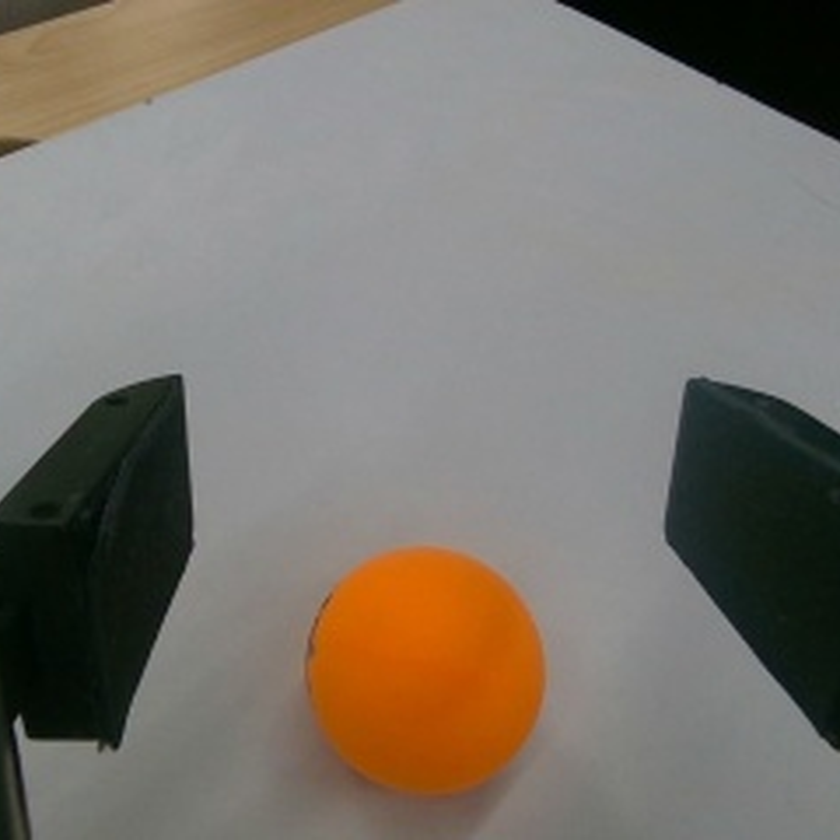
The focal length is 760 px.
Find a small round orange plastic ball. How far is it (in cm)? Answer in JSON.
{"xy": [425, 670], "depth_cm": 11.6}
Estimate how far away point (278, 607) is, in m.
0.155
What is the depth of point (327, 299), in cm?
21.0
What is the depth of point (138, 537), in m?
0.081
